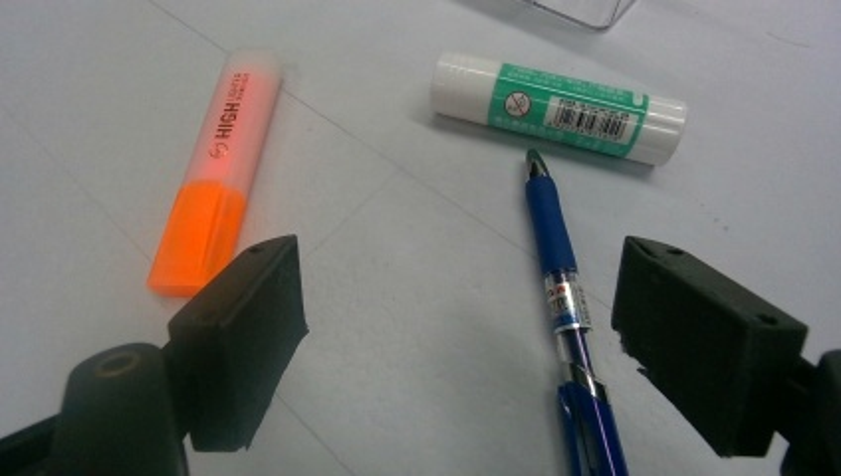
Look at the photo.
[request] Give the pixel coordinates of the blue pen. Return JSON.
[reply] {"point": [564, 298]}
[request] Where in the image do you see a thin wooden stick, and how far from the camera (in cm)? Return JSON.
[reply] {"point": null, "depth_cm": null}
[request] Do you see a green-and-white glue stick anywhere? Return JSON.
[reply] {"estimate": true}
[request] What's the actual width across the orange highlighter? (Unit: cm) Return JSON.
[reply] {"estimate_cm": 2.4}
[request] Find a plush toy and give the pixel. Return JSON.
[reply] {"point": null}
